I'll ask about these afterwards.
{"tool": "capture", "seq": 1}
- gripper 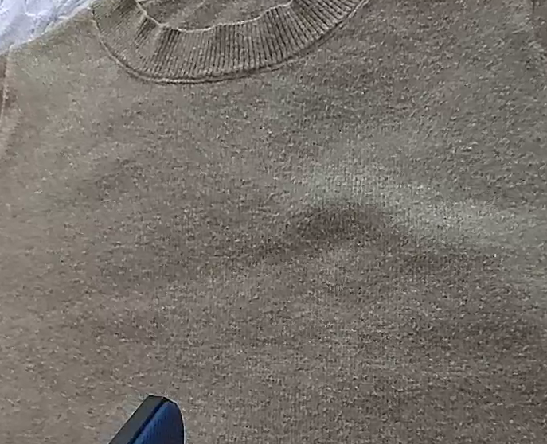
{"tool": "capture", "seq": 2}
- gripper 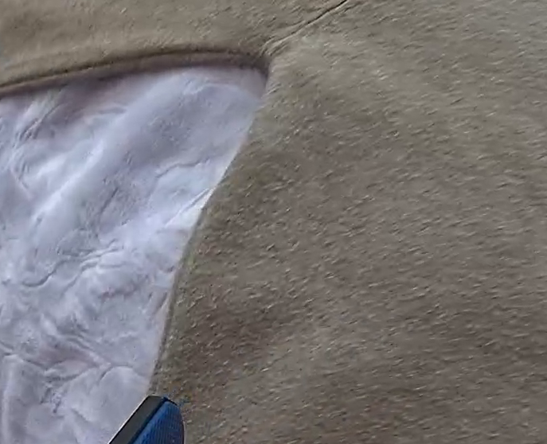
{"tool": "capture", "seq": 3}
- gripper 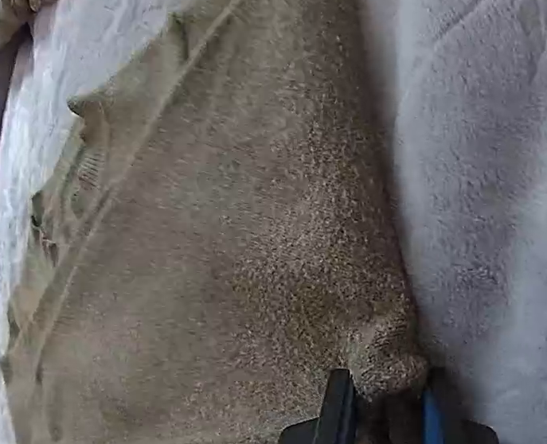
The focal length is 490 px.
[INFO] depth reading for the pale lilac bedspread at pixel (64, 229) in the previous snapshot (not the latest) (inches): 9.2
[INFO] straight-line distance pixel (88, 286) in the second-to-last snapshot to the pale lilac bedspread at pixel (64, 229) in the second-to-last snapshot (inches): 1.4
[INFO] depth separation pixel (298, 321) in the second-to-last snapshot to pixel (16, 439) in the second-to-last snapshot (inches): 2.2
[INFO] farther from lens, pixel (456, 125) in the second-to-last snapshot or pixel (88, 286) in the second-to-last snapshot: pixel (88, 286) in the second-to-last snapshot
